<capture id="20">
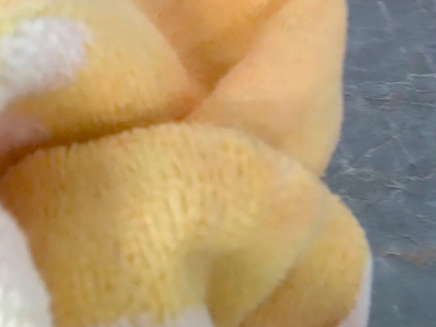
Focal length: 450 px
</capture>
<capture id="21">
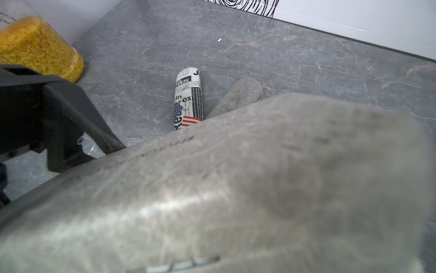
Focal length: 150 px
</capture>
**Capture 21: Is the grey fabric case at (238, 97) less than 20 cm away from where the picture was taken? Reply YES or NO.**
NO

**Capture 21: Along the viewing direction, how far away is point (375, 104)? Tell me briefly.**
Point (375, 104) sits 32.2 cm from the camera.

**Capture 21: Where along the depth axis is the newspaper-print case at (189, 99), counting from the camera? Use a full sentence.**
The z-distance from the camera to the newspaper-print case at (189, 99) is 32.8 cm.

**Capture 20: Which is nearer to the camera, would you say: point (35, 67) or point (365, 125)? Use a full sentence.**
Weighing point (35, 67) against point (365, 125) for camera distance, the nearer is point (35, 67).

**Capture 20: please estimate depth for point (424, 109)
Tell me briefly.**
The range from the camera to point (424, 109) is 30.5 cm.

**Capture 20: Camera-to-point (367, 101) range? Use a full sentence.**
Judging by eye, point (367, 101) is 30.3 cm from the camera.

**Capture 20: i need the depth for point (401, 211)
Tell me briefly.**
Point (401, 211) has a depth from the camera of 28.2 cm.

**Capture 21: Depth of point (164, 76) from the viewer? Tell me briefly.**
Point (164, 76) is at a depth of 40.5 cm.

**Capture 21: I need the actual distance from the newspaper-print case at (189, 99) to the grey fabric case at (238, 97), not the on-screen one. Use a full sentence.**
Taking depth into account, the newspaper-print case at (189, 99) and the grey fabric case at (238, 97) are 10.4 cm apart.

